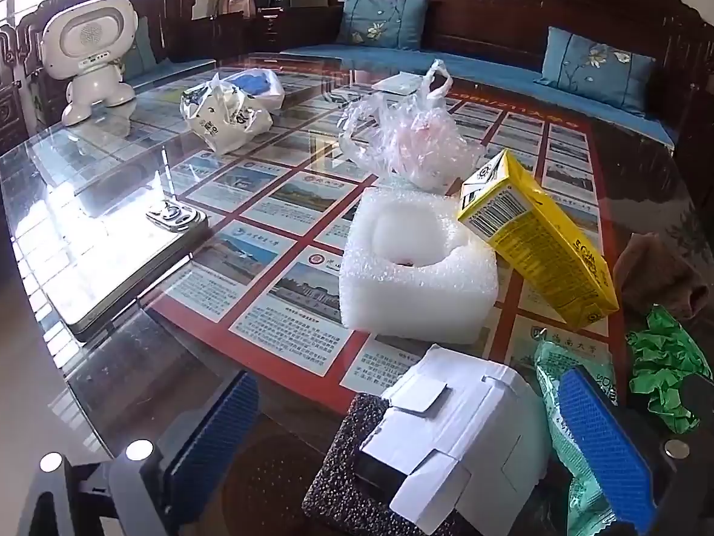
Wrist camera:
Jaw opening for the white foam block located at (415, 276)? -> 8.2 cm.
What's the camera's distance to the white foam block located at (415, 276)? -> 19.0 cm.
